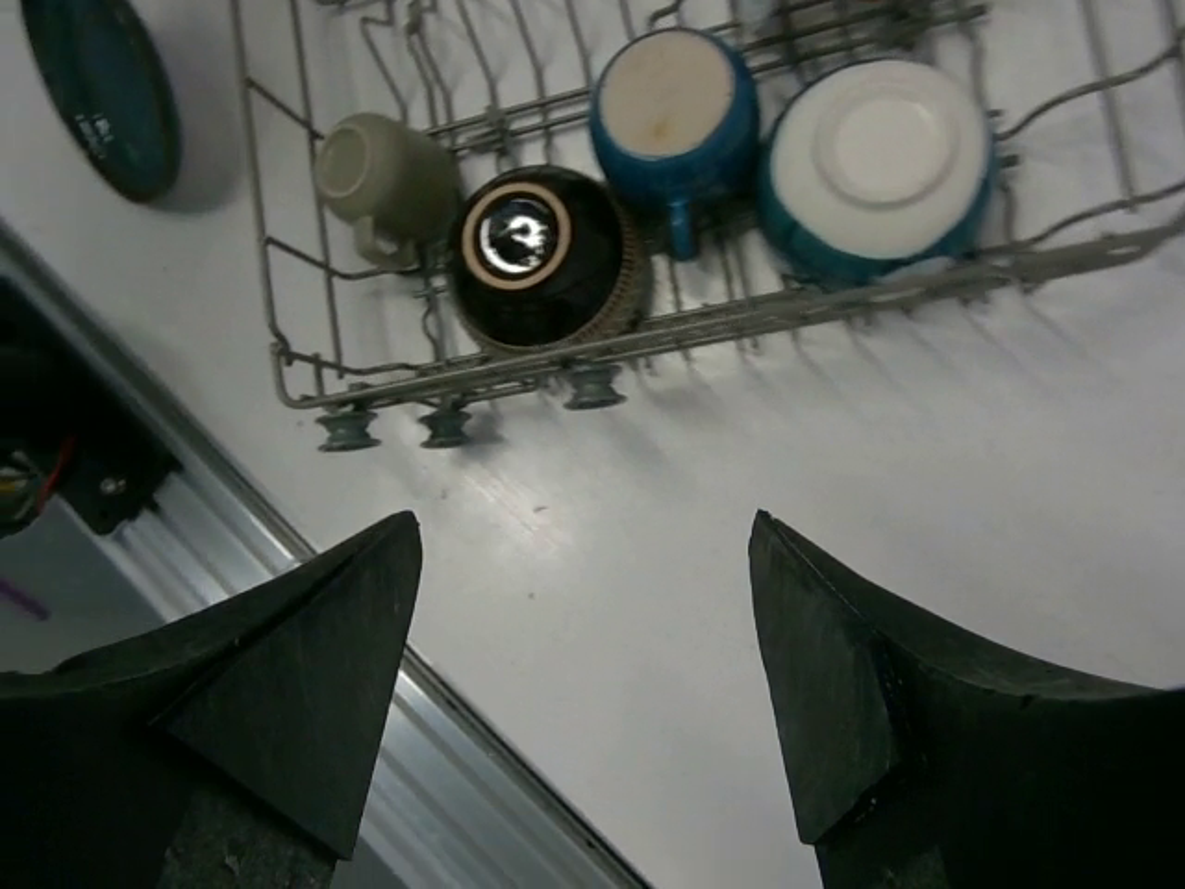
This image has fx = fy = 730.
[request] Consider two statements: the blue cup seen at <676, 119> is to the right of the small beige cup seen at <384, 176>, and the blue cup seen at <676, 119> is to the left of the small beige cup seen at <384, 176>. Which statement fails, the first claim or the second claim?
[reply] the second claim
[request] In a pixel editor, which arrow, right or left, would you hold to drag a marker placed on the blue cup seen at <676, 119> over to the small beige cup seen at <384, 176>?
[reply] left
